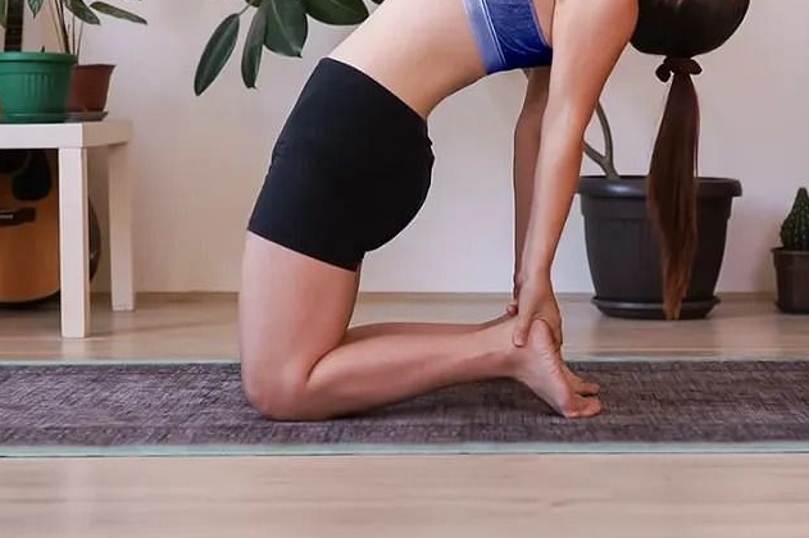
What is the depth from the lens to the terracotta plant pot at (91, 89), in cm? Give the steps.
Edges: (91, 63), (91, 114)
True size parallel to the image plane ≈ 12.3 cm
Apparent size = 114 - 63 = 51 px
Focal length ≈ 1500 px
Distance from the camera = focal length · true size / apparent size = 1500 · 12.3 / 51 = 361.8 cm
